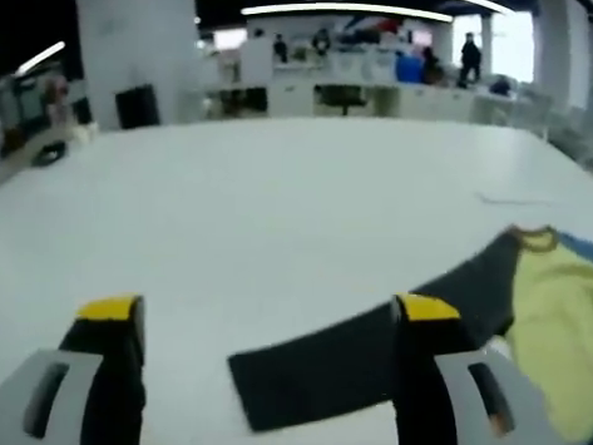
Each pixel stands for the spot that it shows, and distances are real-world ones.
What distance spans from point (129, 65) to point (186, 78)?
0.687 meters

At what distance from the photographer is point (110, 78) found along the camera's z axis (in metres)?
1.900

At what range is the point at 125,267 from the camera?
0.327 meters

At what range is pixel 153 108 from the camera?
6.676 ft

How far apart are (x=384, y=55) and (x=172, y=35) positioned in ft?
6.976

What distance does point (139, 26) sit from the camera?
1663 mm

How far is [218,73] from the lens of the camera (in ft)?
6.638

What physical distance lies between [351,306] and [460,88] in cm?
258.0

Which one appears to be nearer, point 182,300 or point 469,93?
point 182,300

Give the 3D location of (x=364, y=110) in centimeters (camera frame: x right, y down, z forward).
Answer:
(89.6, -138.9, 312.1)

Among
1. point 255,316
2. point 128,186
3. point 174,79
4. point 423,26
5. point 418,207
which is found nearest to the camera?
point 255,316

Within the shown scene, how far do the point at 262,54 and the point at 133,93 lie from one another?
3.933ft

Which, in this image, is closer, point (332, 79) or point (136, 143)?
point (136, 143)

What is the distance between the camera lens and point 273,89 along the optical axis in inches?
79.89

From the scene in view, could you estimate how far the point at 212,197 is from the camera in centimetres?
48.7

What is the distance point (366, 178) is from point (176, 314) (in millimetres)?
432

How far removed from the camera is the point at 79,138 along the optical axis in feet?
2.721

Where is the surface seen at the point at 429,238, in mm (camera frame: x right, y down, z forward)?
(204, 30, 375)

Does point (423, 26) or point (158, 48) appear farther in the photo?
point (423, 26)

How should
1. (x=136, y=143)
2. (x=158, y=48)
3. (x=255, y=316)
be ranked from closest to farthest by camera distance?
(x=255, y=316) < (x=136, y=143) < (x=158, y=48)

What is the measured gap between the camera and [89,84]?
191.2 centimetres

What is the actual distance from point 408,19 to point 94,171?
753.7cm

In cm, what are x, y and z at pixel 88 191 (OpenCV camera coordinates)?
(-52.1, -6.2, 52.0)
